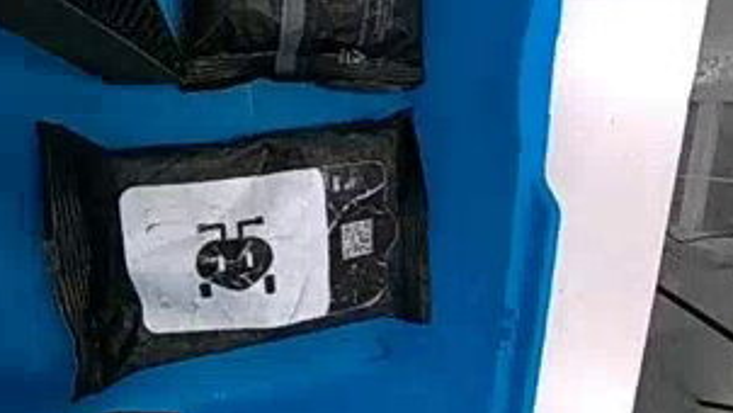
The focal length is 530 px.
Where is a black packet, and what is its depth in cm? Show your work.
Position in the image: (241, 244)
Edge pixels: (48, 260), (426, 241)
Apparent size = sqrt((426 - 48)^2 + (260 - 241)^2) = 378 px
Real size: about 13.5 cm
Depth = focal length * real size / apparent size = 530 * 13.5 / 378 = 18.9 cm
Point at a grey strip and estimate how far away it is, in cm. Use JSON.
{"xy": [285, 49], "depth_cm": 18.4}
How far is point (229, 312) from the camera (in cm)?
18.8
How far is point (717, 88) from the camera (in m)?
0.935
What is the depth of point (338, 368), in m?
0.247
